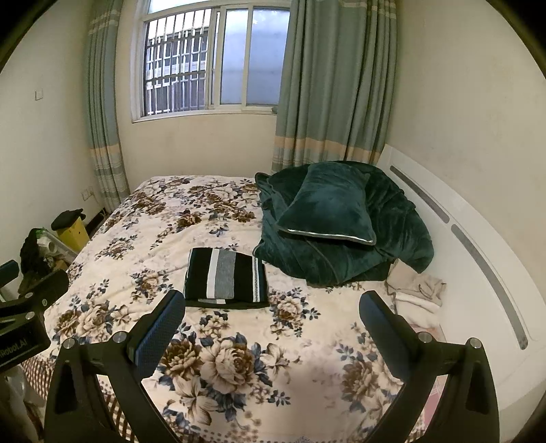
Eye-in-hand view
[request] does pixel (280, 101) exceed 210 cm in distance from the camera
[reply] No.
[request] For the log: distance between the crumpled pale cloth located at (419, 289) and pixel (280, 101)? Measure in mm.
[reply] Approximately 1351 mm.
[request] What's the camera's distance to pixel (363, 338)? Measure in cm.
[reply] Approximately 61.1 cm.
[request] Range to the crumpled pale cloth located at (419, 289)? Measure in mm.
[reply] Approximately 678 mm.
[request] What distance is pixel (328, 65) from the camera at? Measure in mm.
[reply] Approximately 1000 mm.
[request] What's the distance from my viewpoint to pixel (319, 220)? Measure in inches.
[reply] Approximately 30.1 in.
